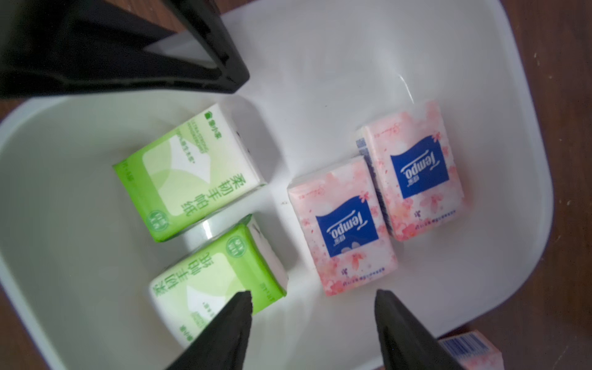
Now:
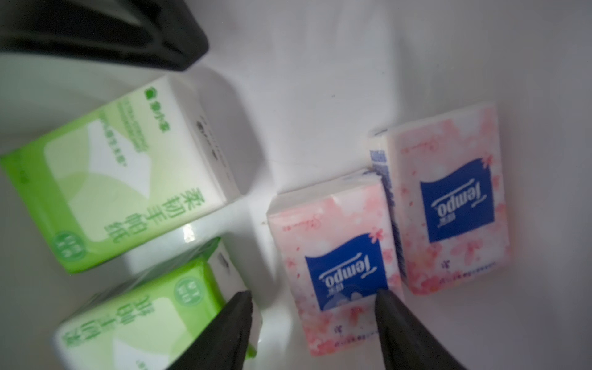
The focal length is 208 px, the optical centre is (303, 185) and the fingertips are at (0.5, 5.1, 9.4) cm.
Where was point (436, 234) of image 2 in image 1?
[407, 192]
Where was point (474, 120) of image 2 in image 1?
[422, 110]
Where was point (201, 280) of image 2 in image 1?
[243, 237]
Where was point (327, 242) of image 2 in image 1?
[330, 204]
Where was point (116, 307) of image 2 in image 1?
[187, 263]
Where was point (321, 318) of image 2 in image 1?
[331, 263]
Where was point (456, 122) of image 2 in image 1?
[410, 112]
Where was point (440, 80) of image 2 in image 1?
[400, 85]
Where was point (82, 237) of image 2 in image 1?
[166, 213]
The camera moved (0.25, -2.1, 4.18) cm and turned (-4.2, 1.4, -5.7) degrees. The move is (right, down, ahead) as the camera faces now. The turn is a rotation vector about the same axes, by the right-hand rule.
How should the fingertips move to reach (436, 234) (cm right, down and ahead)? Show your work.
Match in image 1: (407, 192)
Lens distortion: small
Without the rotation = (407, 192) rotated by (4.2, -1.4, 5.7) degrees = (400, 187)
Disparity in y = 187 - 234 = -47 px
Pixels from centre = 187 - 185 = 2 px
Depth = (focal length * move down - pixels from centre * move ahead) / disparity = (208 * (-2.1) - 2 * 4.18) / (-47) = (-436.8 - 8.36) / (-47) = -445.16 / (-47) = 9.5 cm
Right of the camera = (x - centre x) * depth / focal length = (436 - 303) * 9.5 / 208 = 6.1 cm
Down from the camera = (y - centre y) * depth / focal length = (234 - 185) * 9.5 / 208 = 2.2 cm
From the fingertips = (right, down, depth) - fingertips = (6.1, 2.2, 9.5) - (0.5, 5.1, 9.4) = (5.6, -2.9, 0.1) cm
Between the fingers? no
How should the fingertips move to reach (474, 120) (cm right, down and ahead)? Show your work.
Match in image 1: (422, 110)
Lens distortion: small
Without the rotation = (422, 110) rotated by (4.2, -1.4, 5.7) degrees = (426, 106)
Disparity in x = 426 - 474 = -48 px
Pixels from centre = 426 - 303 = 123 px
Depth = (focal length * move right - pixels from centre * move ahead) / disparity = (208 * 0.25 - 123 * 4.18) / (-48) = (52 - 514.14) / (-48) = -462.14 / (-48) = 9.6 cm
Right of the camera ~ 7.9 cm
Down from the camera ~ -2.8 cm
From the fingertips = (right, down, depth) - fingertips = (7.9, -2.8, 9.6) - (0.5, 5.1, 9.4) = (7.4, -7.9, 0.2) cm
Between the fingers? no
